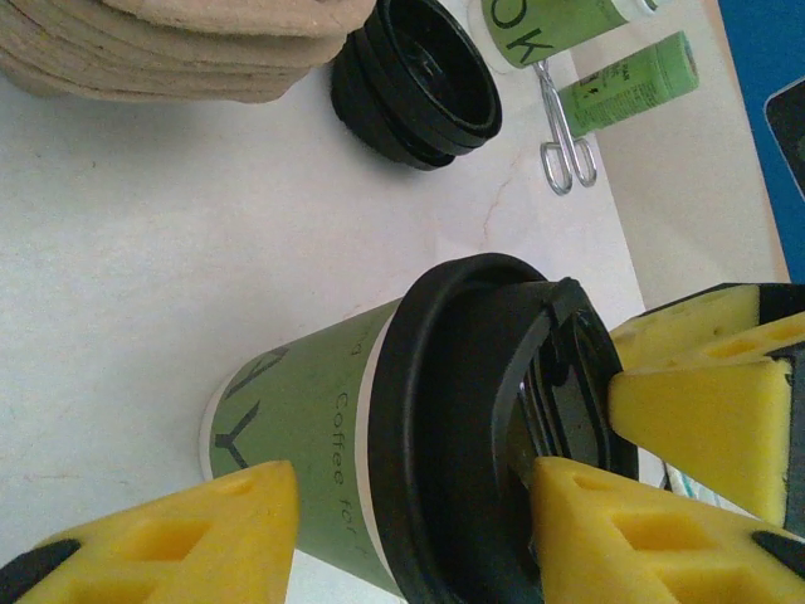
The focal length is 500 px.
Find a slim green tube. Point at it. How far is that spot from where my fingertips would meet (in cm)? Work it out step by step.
Where the fingertips would meet: pixel (411, 485), depth ≈ 9.4 cm
Slim green tube: pixel (658, 74), depth ≈ 40.5 cm
Forward = object depth - fingertip depth = 40.5 - 9.4 = 31.1 cm
Right of the fingertips ≈ 20.9 cm
Down from the fingertips ≈ -22.2 cm
Straight-line distance = √(forward² + right² + down²) = √(31.1² + 20.9² + (-22.2)²) = 43.6 cm
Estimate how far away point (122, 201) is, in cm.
16.4
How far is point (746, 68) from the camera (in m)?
0.485
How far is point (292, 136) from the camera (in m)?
0.223
